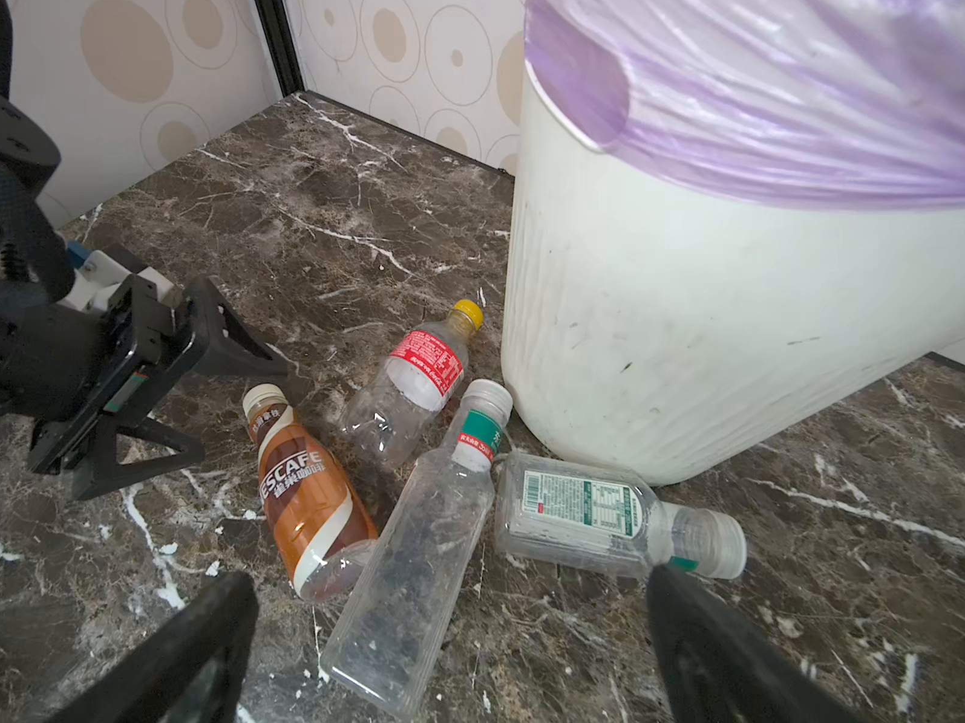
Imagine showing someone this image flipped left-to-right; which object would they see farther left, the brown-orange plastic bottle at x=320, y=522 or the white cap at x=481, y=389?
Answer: the white cap
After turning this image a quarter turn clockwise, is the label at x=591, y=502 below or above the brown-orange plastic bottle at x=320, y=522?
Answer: below
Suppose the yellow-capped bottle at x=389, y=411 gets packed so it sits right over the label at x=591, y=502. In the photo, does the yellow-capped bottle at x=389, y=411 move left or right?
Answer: right
